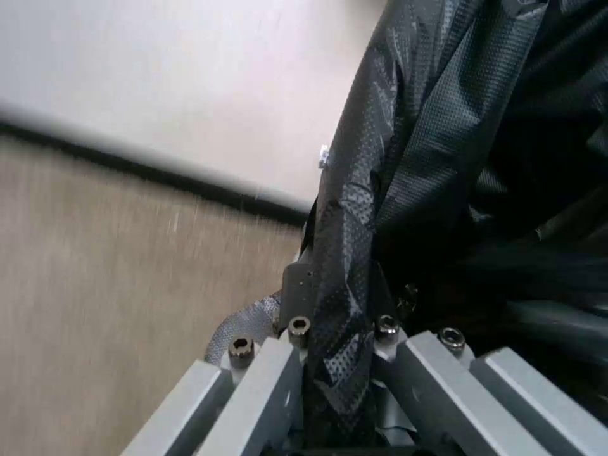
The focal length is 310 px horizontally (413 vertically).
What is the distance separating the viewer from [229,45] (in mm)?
447

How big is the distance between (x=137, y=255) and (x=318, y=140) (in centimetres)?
33.4

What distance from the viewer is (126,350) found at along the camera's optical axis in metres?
0.426

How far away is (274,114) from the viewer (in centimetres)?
50.8

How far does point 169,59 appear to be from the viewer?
459 millimetres

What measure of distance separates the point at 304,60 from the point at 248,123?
124mm

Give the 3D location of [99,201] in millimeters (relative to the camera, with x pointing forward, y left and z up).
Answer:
(528, 355, 38)

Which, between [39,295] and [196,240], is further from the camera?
[196,240]

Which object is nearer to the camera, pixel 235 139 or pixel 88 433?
pixel 88 433

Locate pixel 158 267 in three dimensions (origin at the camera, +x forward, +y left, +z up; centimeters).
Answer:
(50.3, 23.9, -4.5)

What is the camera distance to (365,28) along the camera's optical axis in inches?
16.89

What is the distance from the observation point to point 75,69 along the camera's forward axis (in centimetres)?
47.0

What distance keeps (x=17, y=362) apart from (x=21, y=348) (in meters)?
0.014

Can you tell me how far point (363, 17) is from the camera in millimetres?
421

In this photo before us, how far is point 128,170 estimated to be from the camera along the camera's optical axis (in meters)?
0.566

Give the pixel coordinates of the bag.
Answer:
(354, 265)
